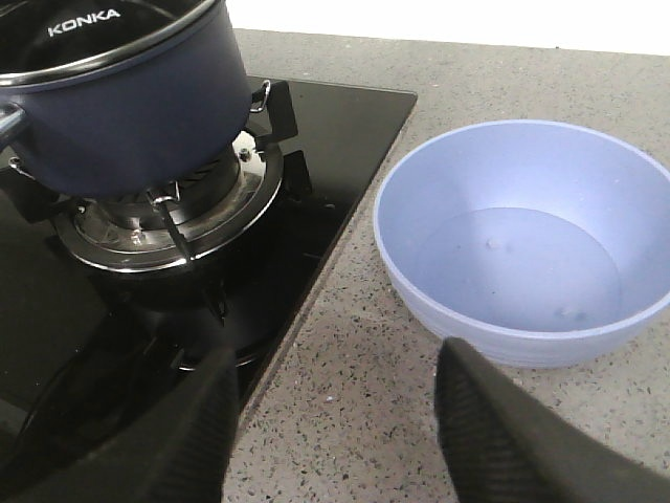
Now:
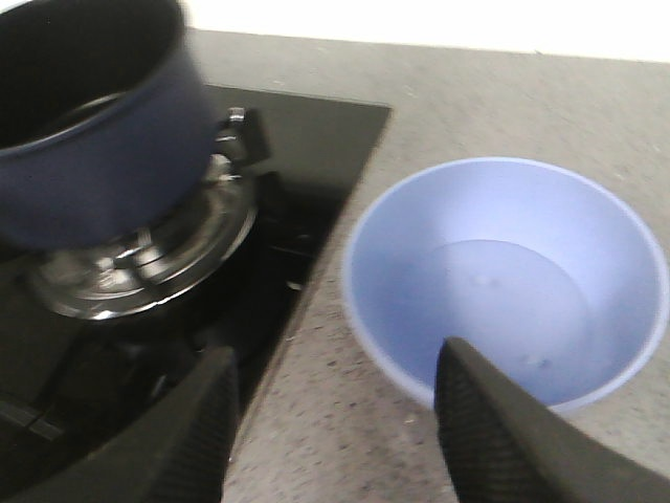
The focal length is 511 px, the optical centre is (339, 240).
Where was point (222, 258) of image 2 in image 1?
[247, 225]
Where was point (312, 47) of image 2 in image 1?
[338, 44]
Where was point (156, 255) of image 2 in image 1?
[182, 218]
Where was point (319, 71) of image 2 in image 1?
[345, 64]
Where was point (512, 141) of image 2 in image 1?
hidden
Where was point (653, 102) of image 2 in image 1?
out of view
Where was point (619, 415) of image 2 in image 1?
[647, 370]
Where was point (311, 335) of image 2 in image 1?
[335, 295]
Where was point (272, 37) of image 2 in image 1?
[299, 35]
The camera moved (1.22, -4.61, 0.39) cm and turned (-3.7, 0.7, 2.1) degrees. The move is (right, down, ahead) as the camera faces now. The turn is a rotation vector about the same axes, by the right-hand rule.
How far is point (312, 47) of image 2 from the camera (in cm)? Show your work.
Match in image 1: (338, 44)
Lens distortion: small
Without the rotation = (338, 44) rotated by (3.7, -0.7, -2.1) degrees = (324, 5)
Parallax in y = 5 − 47 = -42 px
Pixels from centre = 5 − 240 = -235 px
Depth = (focal length × move down − pixels from centre × move ahead) / parallax = (511 × (-4.61) − (-235) × 0.39) / (-42) = (-2355.71 − (-91.65)) / (-42) = -2264.06 / (-42) = 53.9 cm
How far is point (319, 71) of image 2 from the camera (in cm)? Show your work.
Match in image 1: (345, 64)
Lens distortion: small
Without the rotation = (345, 64) rotated by (3.7, -0.7, -2.1) degrees = (332, 26)
Parallax in y = 26 − 71 = -45 px
Pixels from centre = 26 − 240 = -214 px
Depth = (focal length × move down − pixels from centre × move ahead) / parallax = (511 × (-4.61) − (-214) × 0.39) / (-45) = (-2355.71 − (-83.46)) / (-45) = -2272.25 / (-45) = 50.5 cm
